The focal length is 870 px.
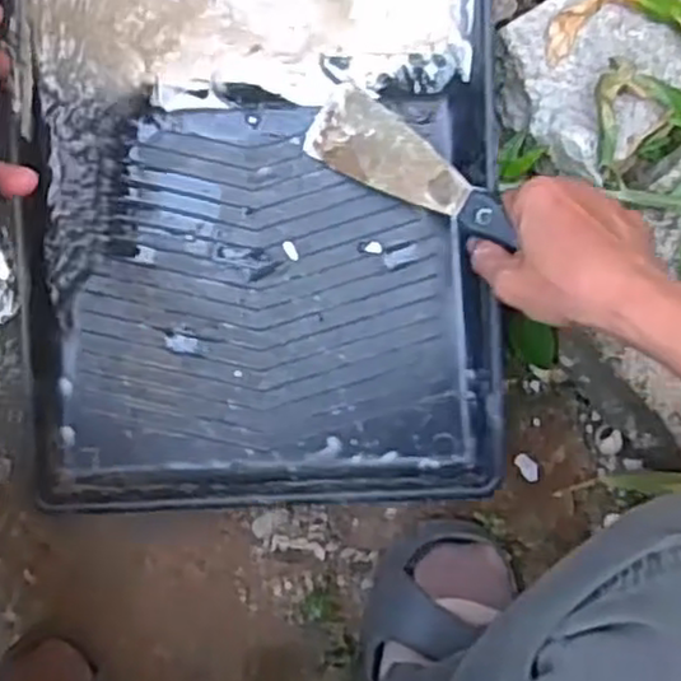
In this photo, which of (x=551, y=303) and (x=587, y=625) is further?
(x=551, y=303)

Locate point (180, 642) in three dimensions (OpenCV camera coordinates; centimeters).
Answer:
(-11.1, 20.3, 61.6)

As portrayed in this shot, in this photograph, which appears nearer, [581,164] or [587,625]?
[587,625]

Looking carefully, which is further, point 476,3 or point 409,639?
point 409,639

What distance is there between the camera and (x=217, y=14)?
20.74 inches

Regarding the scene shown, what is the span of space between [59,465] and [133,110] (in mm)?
223

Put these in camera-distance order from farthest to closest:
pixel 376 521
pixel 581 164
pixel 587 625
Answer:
pixel 376 521 > pixel 581 164 > pixel 587 625

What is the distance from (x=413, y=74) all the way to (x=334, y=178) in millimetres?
84

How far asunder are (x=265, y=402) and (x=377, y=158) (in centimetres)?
16.5

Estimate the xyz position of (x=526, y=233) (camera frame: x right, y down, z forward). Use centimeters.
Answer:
(9.3, -5.5, 44.3)

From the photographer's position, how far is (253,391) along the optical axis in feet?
1.783

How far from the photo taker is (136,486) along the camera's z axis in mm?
532

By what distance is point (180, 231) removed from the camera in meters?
0.532

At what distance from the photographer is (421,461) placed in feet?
1.816

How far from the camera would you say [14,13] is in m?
0.464

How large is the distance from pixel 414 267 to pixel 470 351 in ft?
0.200

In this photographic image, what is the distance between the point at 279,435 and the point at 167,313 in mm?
102

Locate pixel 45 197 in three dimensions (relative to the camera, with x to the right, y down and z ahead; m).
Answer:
(-0.180, -0.086, 0.508)

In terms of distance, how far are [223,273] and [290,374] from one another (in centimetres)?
7.6

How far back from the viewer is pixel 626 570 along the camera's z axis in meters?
0.305

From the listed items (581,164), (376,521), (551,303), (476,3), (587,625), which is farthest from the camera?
(376,521)

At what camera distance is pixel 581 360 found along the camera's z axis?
57.0 cm

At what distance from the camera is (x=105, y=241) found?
527mm
